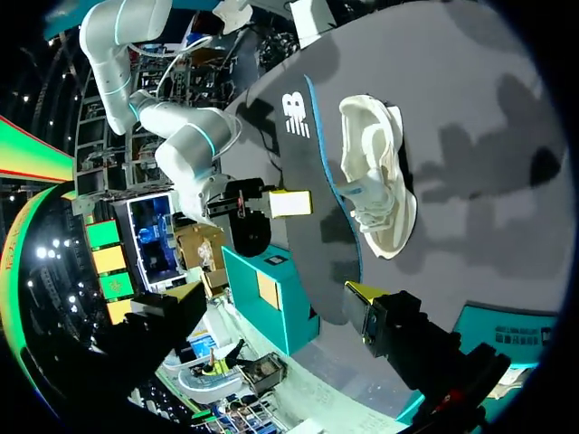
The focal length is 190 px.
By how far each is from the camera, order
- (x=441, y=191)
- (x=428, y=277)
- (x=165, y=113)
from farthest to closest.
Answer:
(x=165, y=113) > (x=428, y=277) > (x=441, y=191)

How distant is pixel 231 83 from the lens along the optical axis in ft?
7.072

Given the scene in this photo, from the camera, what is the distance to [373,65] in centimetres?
26.8

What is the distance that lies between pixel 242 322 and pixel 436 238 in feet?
13.394

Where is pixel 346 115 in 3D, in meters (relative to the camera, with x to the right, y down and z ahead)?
(0.102, -0.161, 0.264)

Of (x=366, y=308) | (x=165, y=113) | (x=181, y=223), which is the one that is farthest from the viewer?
(x=181, y=223)

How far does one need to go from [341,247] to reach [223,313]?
205.71 inches

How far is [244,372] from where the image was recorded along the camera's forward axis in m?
2.324

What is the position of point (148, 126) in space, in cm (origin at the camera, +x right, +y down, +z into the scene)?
(-36.1, -24.3, 38.3)

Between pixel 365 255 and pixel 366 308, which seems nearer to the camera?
pixel 366 308

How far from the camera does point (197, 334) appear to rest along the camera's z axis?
4765 millimetres

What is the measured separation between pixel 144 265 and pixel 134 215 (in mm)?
1669

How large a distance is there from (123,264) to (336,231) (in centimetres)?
709.3

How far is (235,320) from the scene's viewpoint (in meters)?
3.825

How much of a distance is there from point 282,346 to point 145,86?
314.5 centimetres

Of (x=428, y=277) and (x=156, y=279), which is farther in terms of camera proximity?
(x=156, y=279)

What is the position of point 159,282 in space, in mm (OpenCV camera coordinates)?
(-4167, 2263, 5266)

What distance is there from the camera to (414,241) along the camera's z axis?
29.8 centimetres

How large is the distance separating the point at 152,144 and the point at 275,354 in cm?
365.7

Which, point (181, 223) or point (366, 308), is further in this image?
point (181, 223)

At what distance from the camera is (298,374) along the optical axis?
2.245 metres

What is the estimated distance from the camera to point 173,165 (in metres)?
0.316

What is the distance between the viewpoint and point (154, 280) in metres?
5.159
